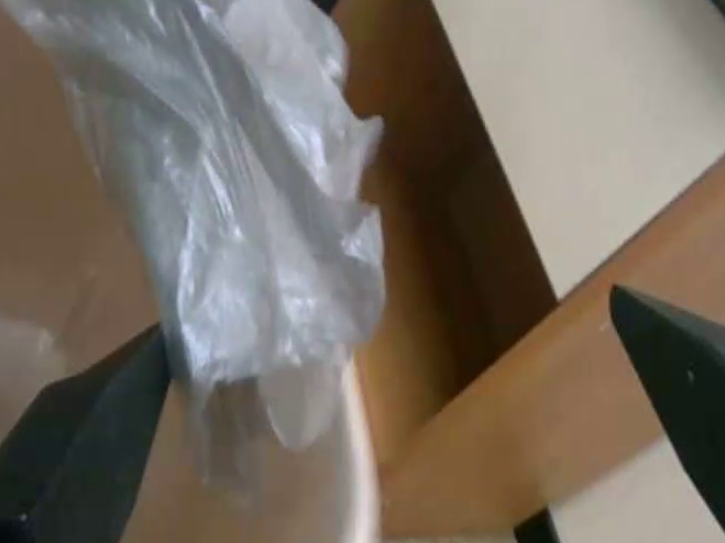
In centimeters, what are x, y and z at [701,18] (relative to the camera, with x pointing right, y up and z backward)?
(20.1, 11.3, -31.7)

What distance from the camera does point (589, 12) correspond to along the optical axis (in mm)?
375

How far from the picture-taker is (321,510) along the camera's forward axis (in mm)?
180

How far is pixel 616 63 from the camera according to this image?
1.164 feet

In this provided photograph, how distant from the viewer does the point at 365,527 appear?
0.17 metres

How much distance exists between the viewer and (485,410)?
40.4 cm

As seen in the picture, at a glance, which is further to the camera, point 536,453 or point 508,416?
point 536,453

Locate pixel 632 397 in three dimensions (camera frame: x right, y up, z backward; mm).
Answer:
(241, -85, -481)

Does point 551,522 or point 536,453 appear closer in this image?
point 536,453

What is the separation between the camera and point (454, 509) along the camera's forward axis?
560 millimetres

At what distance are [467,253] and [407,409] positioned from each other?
301 millimetres

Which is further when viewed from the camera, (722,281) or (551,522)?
(551,522)

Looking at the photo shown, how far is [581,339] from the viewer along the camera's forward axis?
1.202 feet

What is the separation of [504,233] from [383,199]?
0.589ft

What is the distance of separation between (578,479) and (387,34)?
0.46 m

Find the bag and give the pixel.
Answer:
(233,197)

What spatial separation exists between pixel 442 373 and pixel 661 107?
0.34 meters

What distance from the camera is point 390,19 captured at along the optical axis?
627 mm
